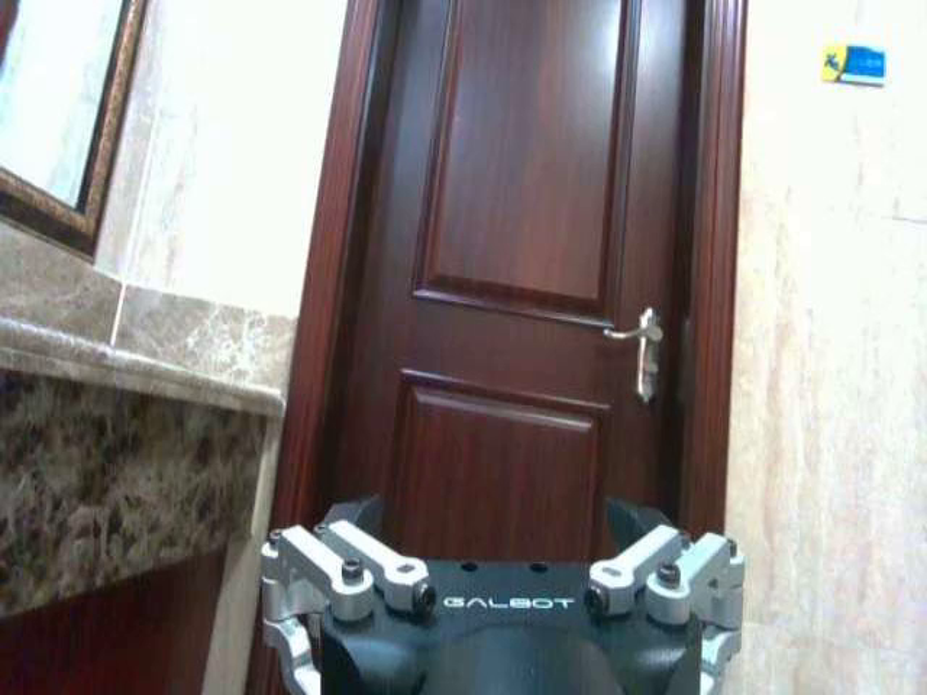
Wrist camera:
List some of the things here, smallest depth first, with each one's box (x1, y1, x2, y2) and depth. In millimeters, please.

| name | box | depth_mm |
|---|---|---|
| brown marble counter | [0, 317, 284, 417] | 398 |
| brown marble counter | [0, 369, 267, 617] | 519 |
| blue and yellow sign | [821, 45, 886, 85] | 925 |
| silver door handle | [604, 307, 663, 404] | 941 |
| framed mirror | [0, 0, 148, 256] | 998 |
| dark red wooden door | [326, 0, 685, 560] | 1025 |

